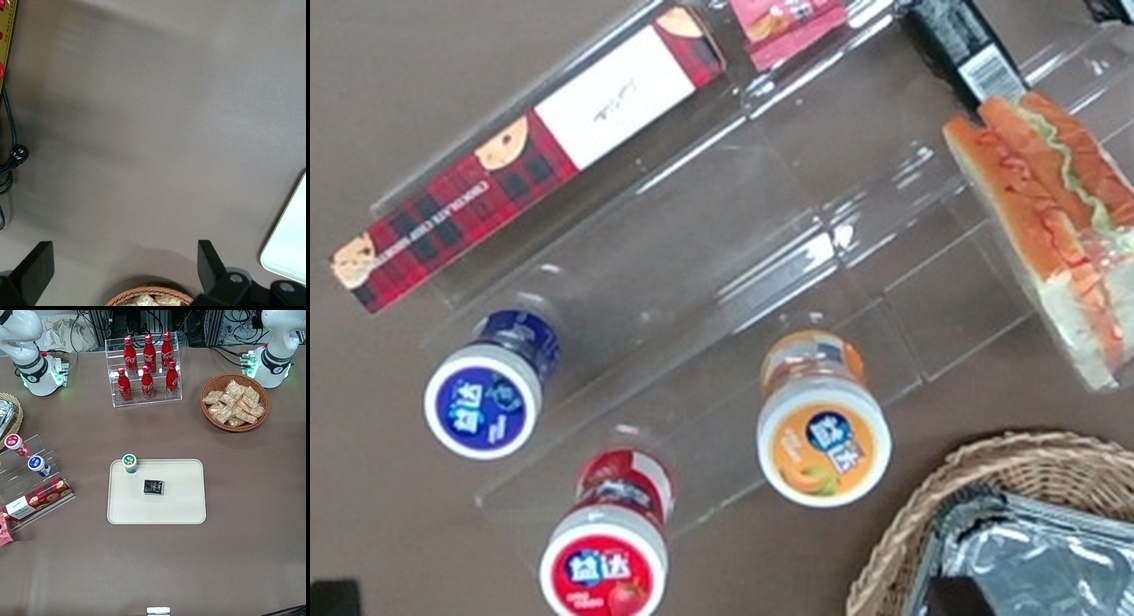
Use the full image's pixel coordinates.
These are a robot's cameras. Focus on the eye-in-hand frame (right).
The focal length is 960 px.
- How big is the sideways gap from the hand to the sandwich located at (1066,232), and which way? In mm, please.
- Right: 142 millimetres.
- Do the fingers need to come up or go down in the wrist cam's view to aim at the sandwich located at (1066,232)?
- Up.
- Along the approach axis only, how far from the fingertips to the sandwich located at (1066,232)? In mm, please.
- 215 millimetres.
